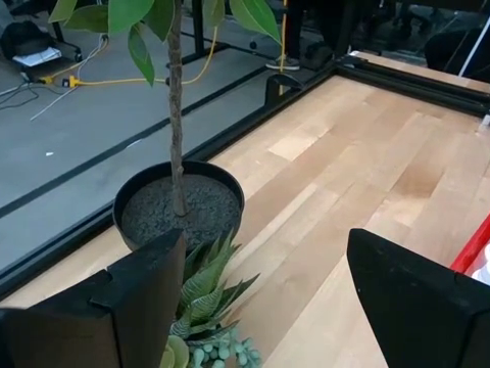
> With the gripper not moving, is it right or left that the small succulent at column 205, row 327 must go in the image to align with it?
Right.
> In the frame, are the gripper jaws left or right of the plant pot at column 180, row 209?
Right.
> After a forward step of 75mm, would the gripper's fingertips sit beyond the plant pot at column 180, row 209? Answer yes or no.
No.
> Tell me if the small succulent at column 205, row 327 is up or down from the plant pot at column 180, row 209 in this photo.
Down.
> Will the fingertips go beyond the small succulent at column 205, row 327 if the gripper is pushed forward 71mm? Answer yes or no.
No.
